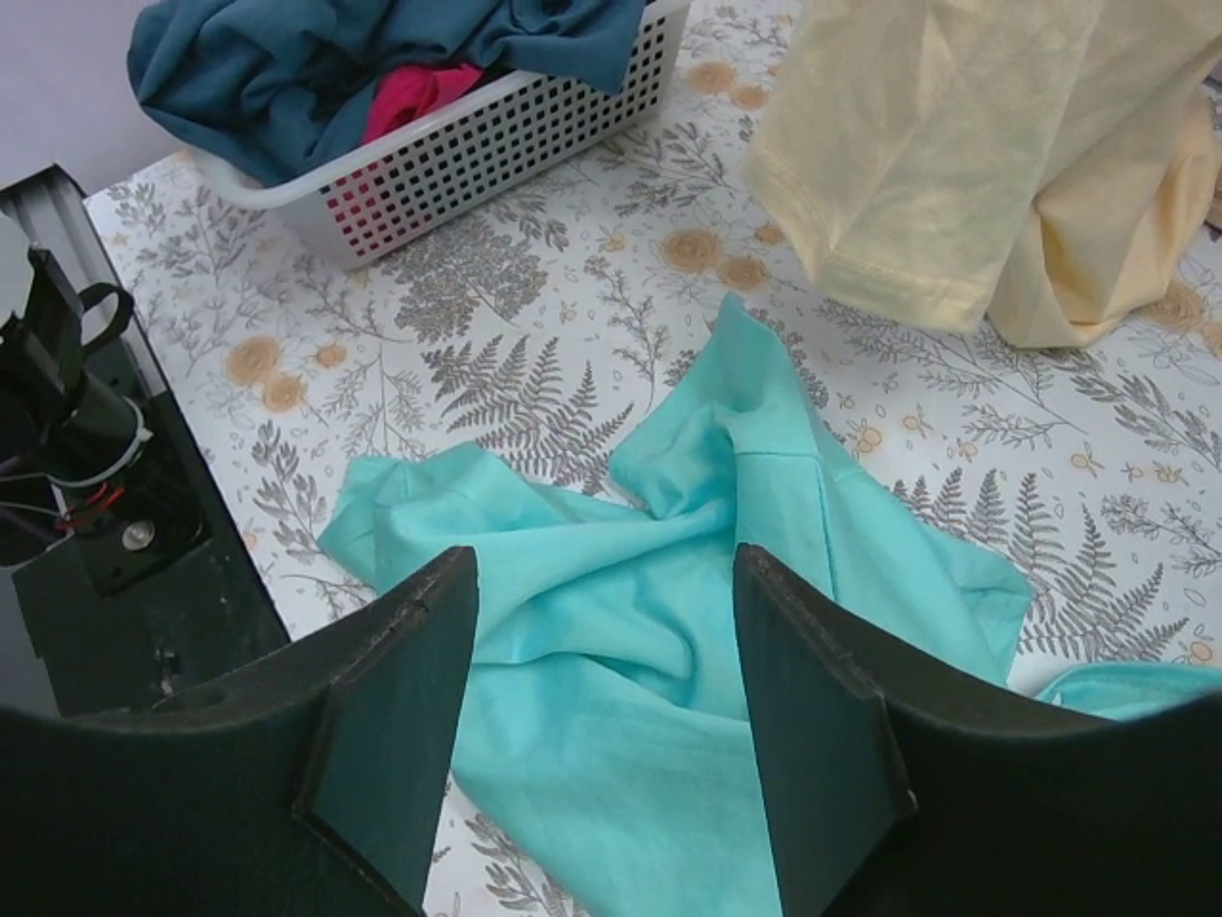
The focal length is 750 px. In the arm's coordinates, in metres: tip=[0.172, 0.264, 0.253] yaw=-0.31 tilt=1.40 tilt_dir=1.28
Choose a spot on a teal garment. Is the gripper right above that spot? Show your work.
Teal garment: at (604, 746)
Spot straight below the gripper: (666, 739)
Gap right in the image ≈ -0.026 m
Gap up in the image ≈ -0.001 m
Image right, in the arm's axes = (cos(yaw), sin(yaw)) = (cos(-0.31), sin(-0.31)) = (0.952, -0.305)
Image up, in the arm's axes = (-sin(yaw), cos(yaw)) = (0.305, 0.952)
Move = gap right × image right + gap up × image up = -0.026 × (0.952, -0.305) + (-0.001) × (0.305, 0.952) = (-0.025, 0.007) m
Target = tip + move = (0.172, 0.264) + (-0.025, 0.007) = (0.147, 0.271) m
Distance to move = √((-0.025)² + 0.007²) = 0.026 m
Lined up (within 0.02 m)? 0.026 ≥ 0.02, so no
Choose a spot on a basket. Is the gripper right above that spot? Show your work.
Basket: at (363, 205)
Spot straight below the gripper: (666, 739)
Gap right in the image ≈ -0.175 m
Gap up in the image ≈ 0.314 m
Image right, in the arm's axes = (cos(yaw), sin(yaw)) = (cos(-0.31), sin(-0.31)) = (0.952, -0.305)
Image up, in the arm's axes = (-sin(yaw), cos(yaw)) = (0.305, 0.952)
Move = gap right × image right + gap up × image up = -0.175 × (0.952, -0.305) + 0.314 × (0.305, 0.952) = (-0.071, 0.352) m
Target = tip + move = (0.172, 0.264) + (-0.071, 0.352) = (0.101, 0.616) m
Distance to move = √((-0.071)² + 0.352²) = 0.359 m
Lined up (within 0.02 m)? 0.359 ≥ 0.02, so no
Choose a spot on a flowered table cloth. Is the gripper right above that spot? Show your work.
Flowered table cloth: at (524, 333)
Spot straight below the gripper: (666, 739)
Gap right in the image ≈ -0.087 m
Gap up in the image ≈ 0.261 m
Image right, in the arm's axes = (cos(yaw), sin(yaw)) = (cos(-0.31), sin(-0.31)) = (0.952, -0.305)
Image up, in the arm's axes = (-sin(yaw), cos(yaw)) = (0.305, 0.952)
Move = gap right × image right + gap up × image up = -0.087 × (0.952, -0.305) + 0.261 × (0.305, 0.952) = (-0.003, 0.275) m
Target = tip + move = (0.172, 0.264) + (-0.003, 0.275) = (0.169, 0.539) m
Distance to move = √((-0.003)² + 0.275²) = 0.275 m
Lined up (within 0.02 m)? 0.275 ≥ 0.02, so no
